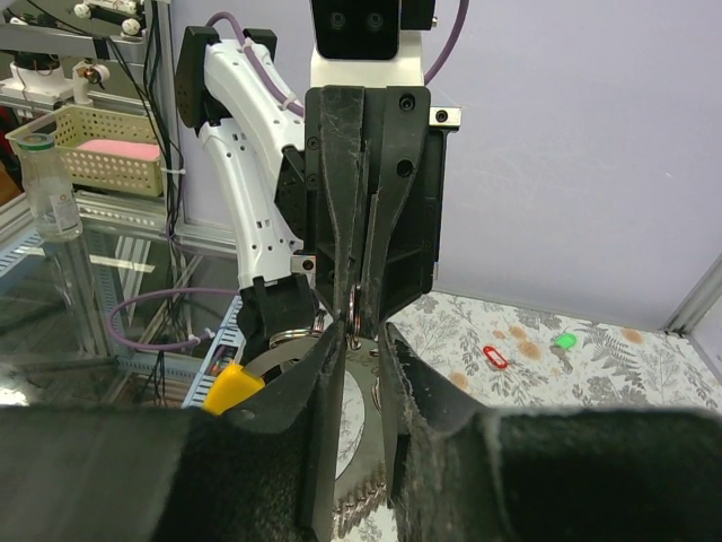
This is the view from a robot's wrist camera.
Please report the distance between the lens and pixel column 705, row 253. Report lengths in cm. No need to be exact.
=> Approximately 80 cm.
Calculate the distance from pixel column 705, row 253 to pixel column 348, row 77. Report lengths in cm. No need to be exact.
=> Approximately 86 cm.
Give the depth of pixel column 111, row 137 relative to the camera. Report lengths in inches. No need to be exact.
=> Approximately 40 in.
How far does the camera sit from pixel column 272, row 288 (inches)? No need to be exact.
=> Approximately 20 in.
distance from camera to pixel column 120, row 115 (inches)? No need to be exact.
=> Approximately 40 in.
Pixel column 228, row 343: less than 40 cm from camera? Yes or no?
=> No.
